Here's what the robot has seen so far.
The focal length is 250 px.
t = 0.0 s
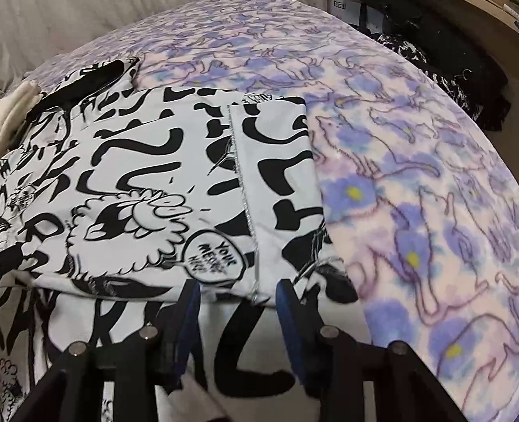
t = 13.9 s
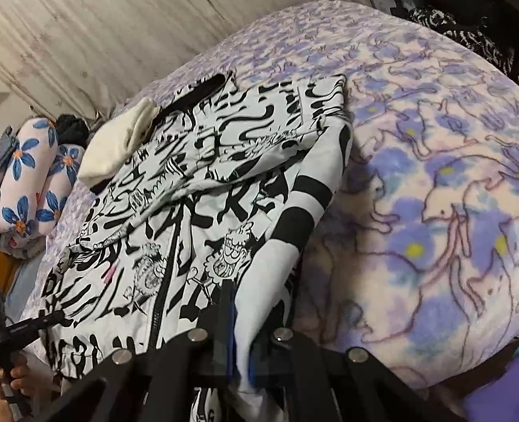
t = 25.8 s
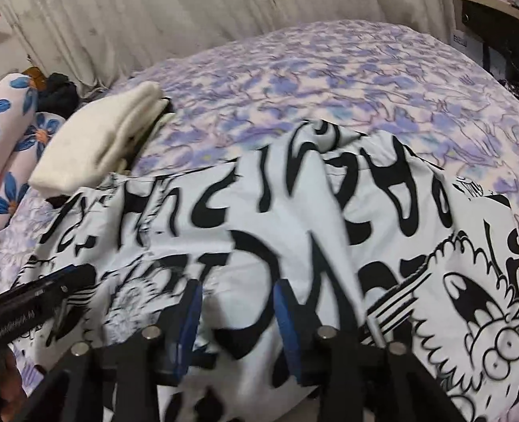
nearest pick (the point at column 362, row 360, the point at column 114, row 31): The point at column 362, row 360
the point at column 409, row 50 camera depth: 45.0 cm
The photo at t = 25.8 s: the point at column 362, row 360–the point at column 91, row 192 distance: 41.1 cm
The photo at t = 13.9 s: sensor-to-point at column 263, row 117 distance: 40.4 cm
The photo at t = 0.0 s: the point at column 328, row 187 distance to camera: 20.3 cm
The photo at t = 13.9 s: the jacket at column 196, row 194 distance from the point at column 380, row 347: 30.7 cm
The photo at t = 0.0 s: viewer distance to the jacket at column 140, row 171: 22.0 cm
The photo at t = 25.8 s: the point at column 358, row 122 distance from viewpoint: 30.0 cm
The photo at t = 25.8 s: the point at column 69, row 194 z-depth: 37.2 cm
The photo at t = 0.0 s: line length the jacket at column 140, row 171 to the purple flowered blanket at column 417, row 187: 27.1 cm
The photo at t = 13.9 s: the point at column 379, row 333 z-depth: 14.3 cm
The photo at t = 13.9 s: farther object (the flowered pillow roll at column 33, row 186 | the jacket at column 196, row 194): The flowered pillow roll
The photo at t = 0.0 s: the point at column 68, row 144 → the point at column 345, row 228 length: 37.1 cm
